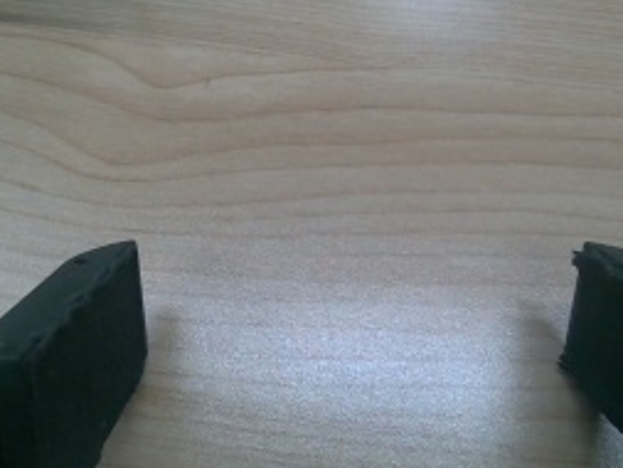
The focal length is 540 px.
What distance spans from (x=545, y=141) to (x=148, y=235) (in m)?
0.096

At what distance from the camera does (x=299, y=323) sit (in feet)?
0.354

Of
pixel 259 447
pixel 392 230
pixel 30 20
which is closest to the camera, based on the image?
pixel 259 447

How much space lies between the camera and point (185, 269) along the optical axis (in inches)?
4.49

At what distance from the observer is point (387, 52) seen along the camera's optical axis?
5.69 inches

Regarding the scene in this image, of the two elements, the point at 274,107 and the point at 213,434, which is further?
the point at 274,107

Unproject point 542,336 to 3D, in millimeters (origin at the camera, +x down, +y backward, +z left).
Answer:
(21, -107, -46)

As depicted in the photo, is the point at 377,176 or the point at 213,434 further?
the point at 377,176

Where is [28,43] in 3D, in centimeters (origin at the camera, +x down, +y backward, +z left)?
(-5.3, -14.7, 7.8)

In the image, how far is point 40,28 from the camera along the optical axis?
0.491 feet

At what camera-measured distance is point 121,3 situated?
0.506 ft

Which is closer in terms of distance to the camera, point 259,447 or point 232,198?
point 259,447

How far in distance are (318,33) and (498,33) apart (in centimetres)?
5.0

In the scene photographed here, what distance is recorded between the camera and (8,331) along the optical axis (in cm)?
6.2

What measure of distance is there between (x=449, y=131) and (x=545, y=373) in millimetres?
61

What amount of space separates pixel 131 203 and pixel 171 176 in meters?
0.011

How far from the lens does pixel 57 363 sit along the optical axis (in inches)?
2.46

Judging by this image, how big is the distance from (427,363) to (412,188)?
0.041 m

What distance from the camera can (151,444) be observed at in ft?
0.318

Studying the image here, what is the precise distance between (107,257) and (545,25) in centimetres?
13.3

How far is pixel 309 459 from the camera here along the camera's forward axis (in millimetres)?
96

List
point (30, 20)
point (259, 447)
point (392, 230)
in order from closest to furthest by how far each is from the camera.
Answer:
1. point (259, 447)
2. point (392, 230)
3. point (30, 20)

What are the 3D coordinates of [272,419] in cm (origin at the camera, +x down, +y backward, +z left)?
(3.5, -9.9, 0.7)
